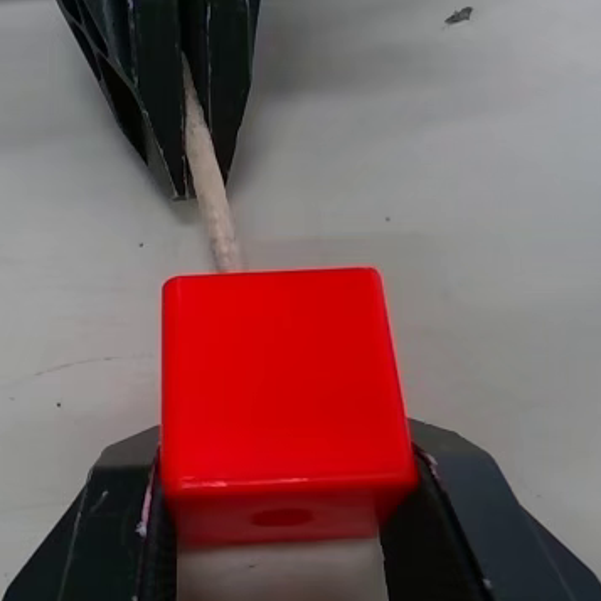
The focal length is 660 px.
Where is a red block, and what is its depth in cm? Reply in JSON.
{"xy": [285, 440], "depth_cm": 7.4}
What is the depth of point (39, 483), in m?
0.099
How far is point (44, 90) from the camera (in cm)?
13.1
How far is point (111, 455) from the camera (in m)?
0.082
